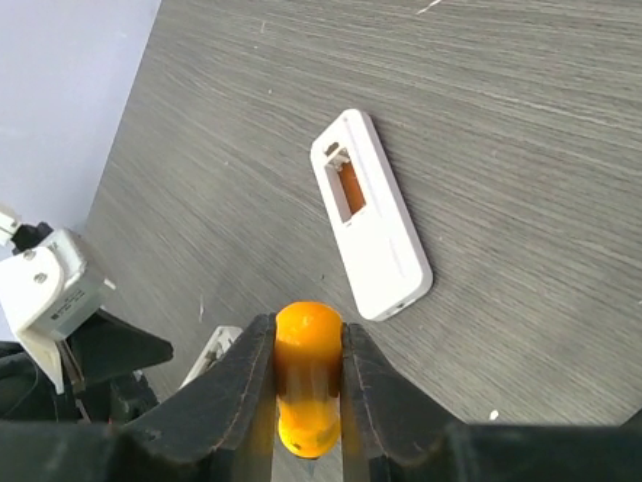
more distant of the surface at (5, 55) / the surface at (257, 77): the surface at (5, 55)
camera range to the surface at (466, 309): 29cm
the surface at (5, 193) depth (from camera): 72cm
farther from lens, the surface at (233, 185) or the surface at (452, 73): the surface at (233, 185)
the surface at (84, 298) camera range: 28cm
